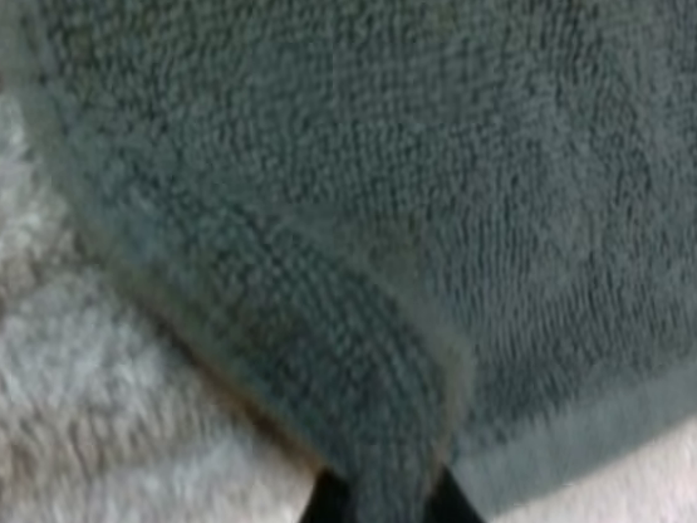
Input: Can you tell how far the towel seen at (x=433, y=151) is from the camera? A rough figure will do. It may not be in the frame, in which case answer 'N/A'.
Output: 5 inches
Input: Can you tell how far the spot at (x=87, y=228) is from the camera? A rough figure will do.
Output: 4 inches
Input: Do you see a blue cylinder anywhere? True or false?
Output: false
